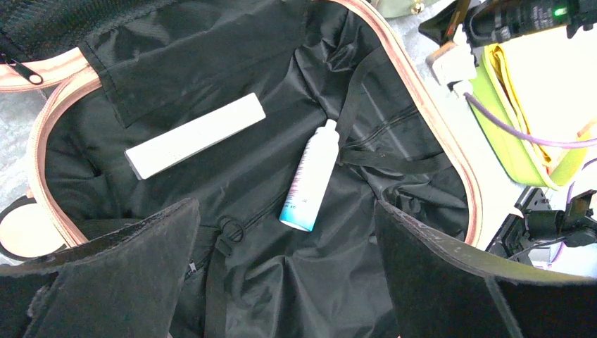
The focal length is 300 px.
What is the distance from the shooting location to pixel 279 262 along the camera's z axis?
37.2 centimetres

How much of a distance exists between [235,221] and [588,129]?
0.773 m

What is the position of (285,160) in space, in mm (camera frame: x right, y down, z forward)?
(-16, -13, 408)

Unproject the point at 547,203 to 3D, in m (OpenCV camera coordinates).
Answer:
(0.568, 0.073, 0.683)

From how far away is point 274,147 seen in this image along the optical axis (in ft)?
1.324

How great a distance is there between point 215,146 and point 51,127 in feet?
0.548

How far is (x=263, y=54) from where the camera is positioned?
1.233 feet

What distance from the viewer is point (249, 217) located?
38.1cm

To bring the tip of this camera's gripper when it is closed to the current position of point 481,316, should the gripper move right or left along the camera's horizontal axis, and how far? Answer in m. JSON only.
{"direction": "right", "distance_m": 0.045}

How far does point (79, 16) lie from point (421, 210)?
0.475 metres

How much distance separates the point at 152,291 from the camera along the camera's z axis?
0.104 m

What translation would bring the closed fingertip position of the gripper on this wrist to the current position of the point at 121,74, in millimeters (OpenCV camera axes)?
(-143, -99, 105)

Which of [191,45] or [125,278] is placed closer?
[125,278]

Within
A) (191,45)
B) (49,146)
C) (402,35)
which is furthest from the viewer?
(402,35)

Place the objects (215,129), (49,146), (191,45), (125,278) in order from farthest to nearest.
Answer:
1. (215,129)
2. (191,45)
3. (49,146)
4. (125,278)

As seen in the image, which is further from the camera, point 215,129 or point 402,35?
point 402,35

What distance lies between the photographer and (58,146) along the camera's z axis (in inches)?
9.60

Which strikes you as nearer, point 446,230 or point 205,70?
point 205,70

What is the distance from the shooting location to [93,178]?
10.57 inches

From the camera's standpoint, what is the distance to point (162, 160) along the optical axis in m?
0.328

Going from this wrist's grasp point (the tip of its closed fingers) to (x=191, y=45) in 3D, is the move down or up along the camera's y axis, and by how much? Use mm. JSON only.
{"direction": "up", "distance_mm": 136}

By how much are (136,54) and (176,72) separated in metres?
0.046

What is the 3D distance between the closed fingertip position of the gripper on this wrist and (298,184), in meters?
0.239

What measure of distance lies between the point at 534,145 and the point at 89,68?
0.706m

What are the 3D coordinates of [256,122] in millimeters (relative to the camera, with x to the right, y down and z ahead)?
(-54, -64, 403)

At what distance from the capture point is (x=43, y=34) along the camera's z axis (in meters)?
0.231

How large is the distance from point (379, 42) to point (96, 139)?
1.178 ft
